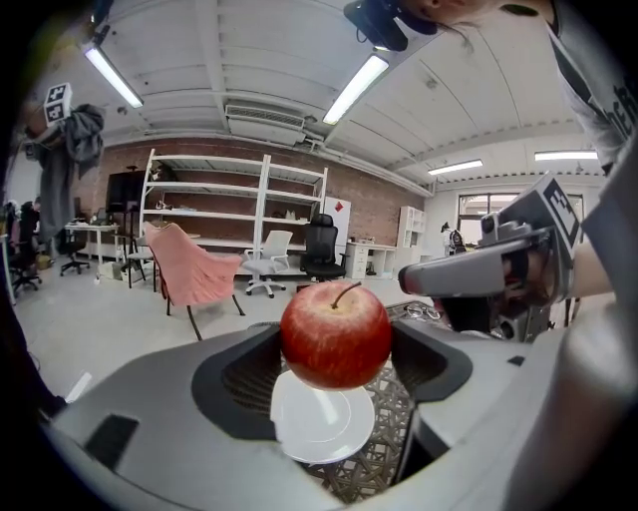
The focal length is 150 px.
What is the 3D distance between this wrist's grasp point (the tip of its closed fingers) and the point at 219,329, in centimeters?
131.3

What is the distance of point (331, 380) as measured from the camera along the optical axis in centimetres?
6.5

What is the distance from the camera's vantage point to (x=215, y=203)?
2024 mm

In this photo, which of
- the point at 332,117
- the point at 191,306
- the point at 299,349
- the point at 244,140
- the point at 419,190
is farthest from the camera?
the point at 419,190

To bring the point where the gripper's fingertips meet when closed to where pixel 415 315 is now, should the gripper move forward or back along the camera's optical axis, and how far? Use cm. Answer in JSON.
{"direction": "forward", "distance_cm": 29.6}

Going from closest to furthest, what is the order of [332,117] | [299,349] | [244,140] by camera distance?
[299,349] < [332,117] < [244,140]

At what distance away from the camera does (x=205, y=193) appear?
1906mm

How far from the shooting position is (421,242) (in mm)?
4188

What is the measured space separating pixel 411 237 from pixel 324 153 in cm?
317.8

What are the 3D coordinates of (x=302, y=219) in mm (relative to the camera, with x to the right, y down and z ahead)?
(-414, -539, 2355)

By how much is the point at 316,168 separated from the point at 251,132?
131.3 cm

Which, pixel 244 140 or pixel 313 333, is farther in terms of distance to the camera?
pixel 244 140

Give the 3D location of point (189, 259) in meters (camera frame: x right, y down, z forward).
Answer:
(-0.841, 0.044, 0.725)

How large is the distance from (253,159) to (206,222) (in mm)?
1309

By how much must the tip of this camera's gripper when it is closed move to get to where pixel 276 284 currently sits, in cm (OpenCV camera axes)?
(-66.1, 35.4, 171.1)

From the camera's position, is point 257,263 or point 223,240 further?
point 223,240

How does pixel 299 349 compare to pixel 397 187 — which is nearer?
pixel 299 349

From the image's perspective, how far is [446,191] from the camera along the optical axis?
356.9cm

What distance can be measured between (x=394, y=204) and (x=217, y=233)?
3.959 meters

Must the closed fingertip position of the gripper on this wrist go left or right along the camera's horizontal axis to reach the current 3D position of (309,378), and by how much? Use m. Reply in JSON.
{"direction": "left", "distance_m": 0.018}

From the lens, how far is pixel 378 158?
3003 mm

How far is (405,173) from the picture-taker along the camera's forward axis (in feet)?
11.385

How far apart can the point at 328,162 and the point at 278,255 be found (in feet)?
7.140

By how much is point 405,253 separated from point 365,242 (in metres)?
1.264

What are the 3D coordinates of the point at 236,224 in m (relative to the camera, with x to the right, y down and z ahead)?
(-1.494, -0.468, 2.212)

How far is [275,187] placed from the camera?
2403 millimetres

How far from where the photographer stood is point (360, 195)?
3193 millimetres
